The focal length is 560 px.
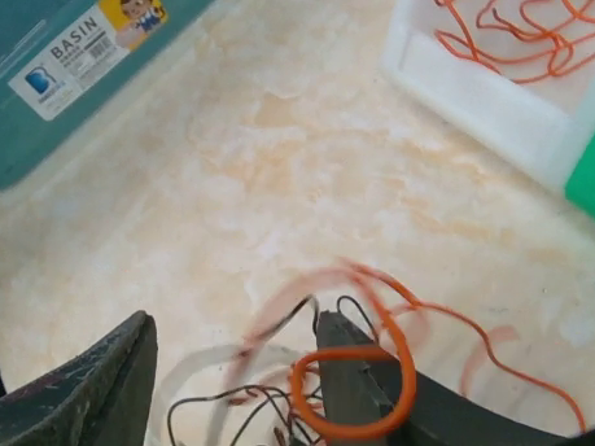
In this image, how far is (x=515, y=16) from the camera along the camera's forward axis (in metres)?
0.30

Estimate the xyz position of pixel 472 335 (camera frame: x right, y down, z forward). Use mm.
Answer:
(74, 48, 242)

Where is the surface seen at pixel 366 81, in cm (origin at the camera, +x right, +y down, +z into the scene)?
(4.1, -8.5, 34.6)

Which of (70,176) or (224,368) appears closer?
(224,368)

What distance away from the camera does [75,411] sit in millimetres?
79

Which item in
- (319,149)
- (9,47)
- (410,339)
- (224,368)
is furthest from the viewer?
(9,47)

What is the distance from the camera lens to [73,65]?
1.325ft

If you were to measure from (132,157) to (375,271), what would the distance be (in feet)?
0.70

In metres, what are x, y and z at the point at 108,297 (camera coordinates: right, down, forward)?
(-0.117, 0.046, 0.337)

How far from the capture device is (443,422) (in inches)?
3.03

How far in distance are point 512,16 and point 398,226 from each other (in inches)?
4.84

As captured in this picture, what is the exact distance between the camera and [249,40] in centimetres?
41.6

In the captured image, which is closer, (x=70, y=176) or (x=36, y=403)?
(x=36, y=403)

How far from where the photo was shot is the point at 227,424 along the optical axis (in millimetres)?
262

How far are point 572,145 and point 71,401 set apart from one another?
20.3 centimetres

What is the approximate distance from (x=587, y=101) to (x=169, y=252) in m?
0.23

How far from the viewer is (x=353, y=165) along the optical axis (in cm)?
31.7

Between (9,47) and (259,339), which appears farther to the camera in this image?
(9,47)

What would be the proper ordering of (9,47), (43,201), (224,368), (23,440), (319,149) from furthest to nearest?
1. (9,47)
2. (43,201)
3. (319,149)
4. (224,368)
5. (23,440)

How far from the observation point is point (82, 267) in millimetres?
360

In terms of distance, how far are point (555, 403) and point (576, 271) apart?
0.185ft

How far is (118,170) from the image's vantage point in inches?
15.71

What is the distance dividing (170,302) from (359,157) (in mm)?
135
